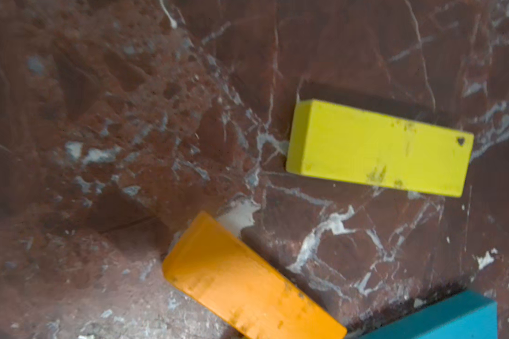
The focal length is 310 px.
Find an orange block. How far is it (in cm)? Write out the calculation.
Location: (214, 269)
Opposite edges: (234, 326), (276, 270)
Apparent span = √((276 - 234)² + (326 - 270)²) = 70 px
Real span ≈ 2.8 cm
Distance = focal length · real span / apparent span = 310 · 2.8 / 70 = 12.4 cm
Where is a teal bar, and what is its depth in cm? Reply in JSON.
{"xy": [445, 336], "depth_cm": 16.0}
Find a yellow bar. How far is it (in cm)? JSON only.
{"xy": [350, 144], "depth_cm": 13.0}
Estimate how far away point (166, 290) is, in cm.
13.4
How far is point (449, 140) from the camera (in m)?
0.14
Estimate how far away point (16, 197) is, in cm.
11.4
